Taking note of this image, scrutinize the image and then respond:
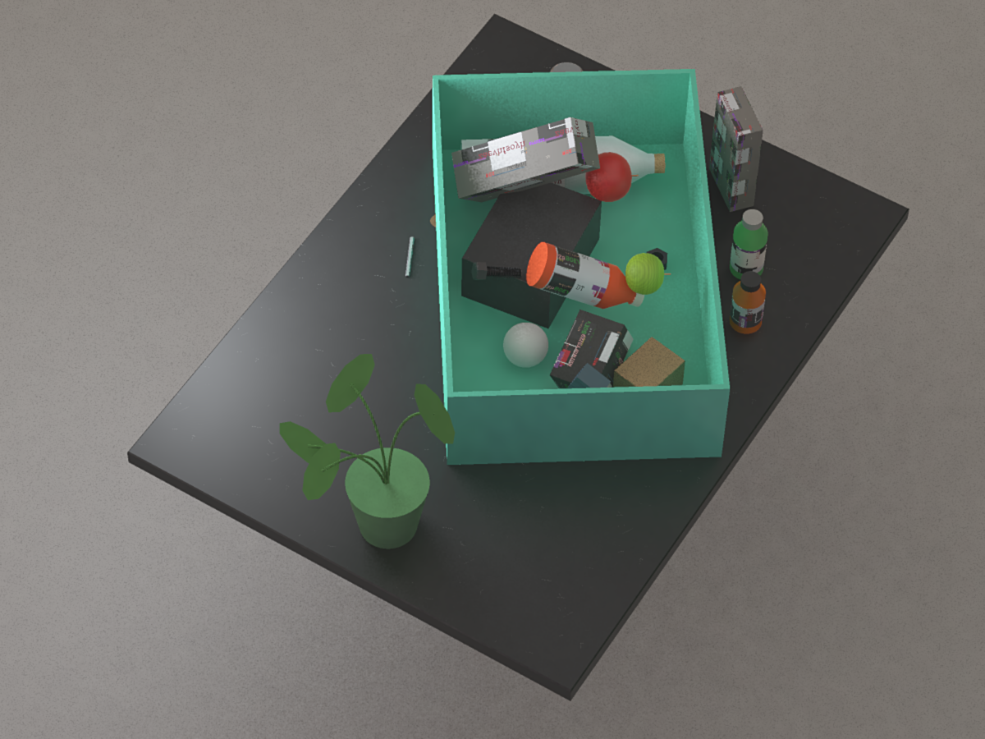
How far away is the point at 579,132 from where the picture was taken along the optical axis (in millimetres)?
4797

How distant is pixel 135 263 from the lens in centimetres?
576.4

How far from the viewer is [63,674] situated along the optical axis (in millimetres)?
5269

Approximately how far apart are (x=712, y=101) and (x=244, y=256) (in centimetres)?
92.5

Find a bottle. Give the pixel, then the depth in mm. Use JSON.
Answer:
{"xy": [748, 303], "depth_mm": 4814}

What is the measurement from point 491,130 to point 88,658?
109.5cm

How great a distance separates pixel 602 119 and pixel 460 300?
38.1 centimetres

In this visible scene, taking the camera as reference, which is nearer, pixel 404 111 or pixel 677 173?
pixel 677 173

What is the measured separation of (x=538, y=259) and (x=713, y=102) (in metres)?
1.324

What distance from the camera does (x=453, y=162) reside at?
4894 mm

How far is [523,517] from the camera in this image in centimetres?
467.3

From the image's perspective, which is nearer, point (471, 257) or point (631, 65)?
point (471, 257)

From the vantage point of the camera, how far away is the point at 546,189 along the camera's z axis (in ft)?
16.095

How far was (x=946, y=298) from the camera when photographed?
18.848 feet

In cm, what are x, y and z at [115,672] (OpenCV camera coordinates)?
(-61.2, 49.0, 527.3)

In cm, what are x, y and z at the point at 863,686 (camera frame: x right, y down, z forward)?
(60.1, 51.5, 527.7)

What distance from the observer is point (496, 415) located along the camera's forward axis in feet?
15.186

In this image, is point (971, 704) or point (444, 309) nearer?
point (444, 309)
